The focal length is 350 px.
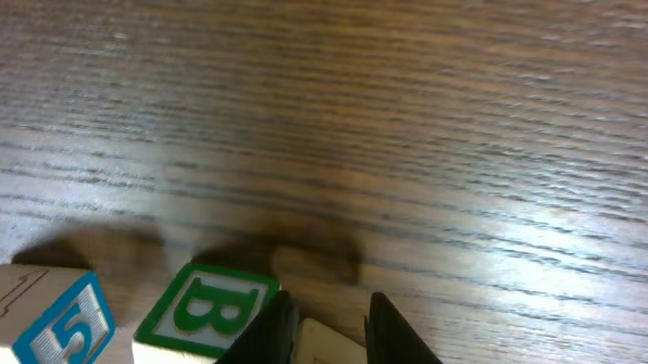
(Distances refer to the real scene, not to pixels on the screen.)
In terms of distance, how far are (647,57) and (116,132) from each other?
0.123m

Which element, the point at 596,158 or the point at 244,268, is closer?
the point at 596,158

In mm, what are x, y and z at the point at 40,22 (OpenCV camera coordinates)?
(-65, -37, 81)

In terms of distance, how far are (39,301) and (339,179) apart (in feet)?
0.304

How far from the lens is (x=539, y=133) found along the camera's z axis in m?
0.080

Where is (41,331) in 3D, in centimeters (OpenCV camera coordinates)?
(-7.7, 4.1, 9.7)

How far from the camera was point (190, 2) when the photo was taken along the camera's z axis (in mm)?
76

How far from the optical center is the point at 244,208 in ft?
0.321

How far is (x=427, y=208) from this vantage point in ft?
0.301

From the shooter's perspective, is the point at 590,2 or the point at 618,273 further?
the point at 618,273

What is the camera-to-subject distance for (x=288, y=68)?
3.15 inches

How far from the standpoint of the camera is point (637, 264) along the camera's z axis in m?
0.092

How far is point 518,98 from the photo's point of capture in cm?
7.7

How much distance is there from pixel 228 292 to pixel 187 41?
0.067m

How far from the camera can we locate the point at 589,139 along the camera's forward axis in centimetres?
8.0

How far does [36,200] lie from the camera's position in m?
0.104

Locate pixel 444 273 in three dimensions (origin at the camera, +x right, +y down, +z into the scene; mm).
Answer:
(34, 26, 101)

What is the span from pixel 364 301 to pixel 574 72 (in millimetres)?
81

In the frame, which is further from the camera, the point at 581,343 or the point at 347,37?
the point at 581,343

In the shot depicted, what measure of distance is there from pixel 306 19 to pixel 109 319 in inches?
4.61

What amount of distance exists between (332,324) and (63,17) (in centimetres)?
10.9
